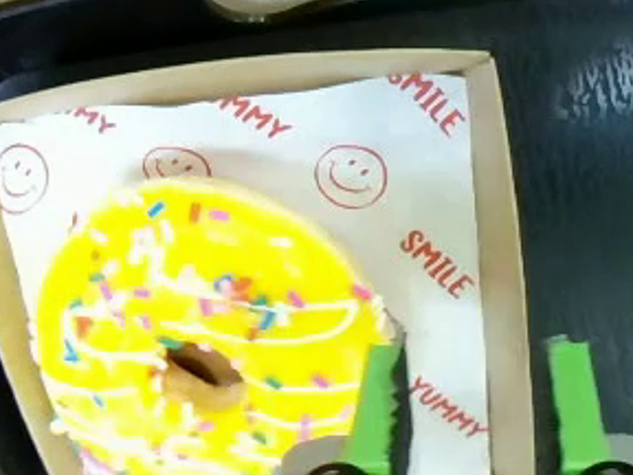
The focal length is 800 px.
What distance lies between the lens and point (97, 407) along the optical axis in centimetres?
20.2

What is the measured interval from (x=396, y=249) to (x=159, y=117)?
0.060 metres

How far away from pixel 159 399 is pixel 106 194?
0.052m

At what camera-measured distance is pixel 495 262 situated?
174 mm

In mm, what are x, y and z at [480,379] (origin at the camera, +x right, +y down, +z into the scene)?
(39, 35, 190)

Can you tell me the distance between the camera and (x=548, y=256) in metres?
0.199

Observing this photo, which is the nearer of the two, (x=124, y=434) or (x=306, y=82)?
(x=306, y=82)

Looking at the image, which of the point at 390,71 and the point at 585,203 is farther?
the point at 585,203

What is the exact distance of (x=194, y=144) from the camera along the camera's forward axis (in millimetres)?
176

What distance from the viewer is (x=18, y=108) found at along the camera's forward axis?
7.24 inches

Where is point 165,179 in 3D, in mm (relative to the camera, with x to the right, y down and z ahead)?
(-34, -12, 176)

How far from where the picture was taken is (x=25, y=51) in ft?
0.627

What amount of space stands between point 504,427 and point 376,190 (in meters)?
0.071

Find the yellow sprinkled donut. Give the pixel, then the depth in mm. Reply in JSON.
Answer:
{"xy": [201, 330], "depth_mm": 185}

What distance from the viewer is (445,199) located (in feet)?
0.555

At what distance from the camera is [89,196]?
7.36 inches

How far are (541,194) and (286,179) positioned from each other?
0.065 metres
